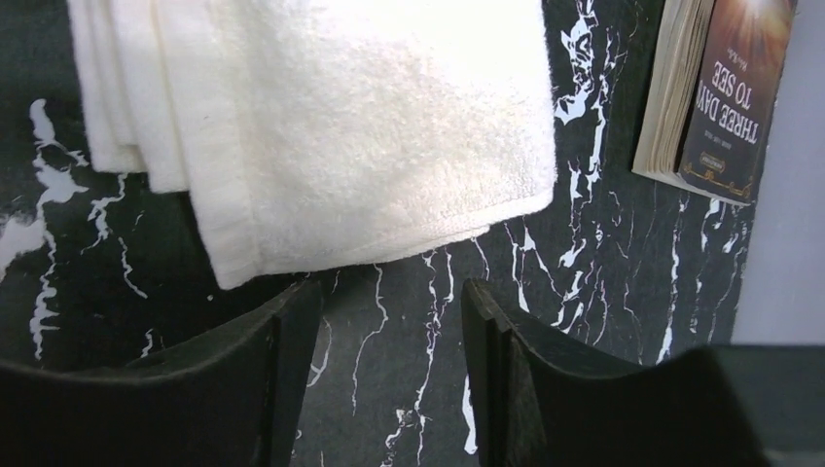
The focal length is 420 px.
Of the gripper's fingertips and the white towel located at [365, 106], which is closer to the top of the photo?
The white towel located at [365, 106].
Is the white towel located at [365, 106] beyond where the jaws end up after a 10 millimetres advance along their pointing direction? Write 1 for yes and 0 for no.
1
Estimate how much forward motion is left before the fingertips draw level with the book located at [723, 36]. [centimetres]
16.6 centimetres.
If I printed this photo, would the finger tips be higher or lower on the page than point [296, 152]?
Lower.
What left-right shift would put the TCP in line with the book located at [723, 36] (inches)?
7.7 inches to the right.
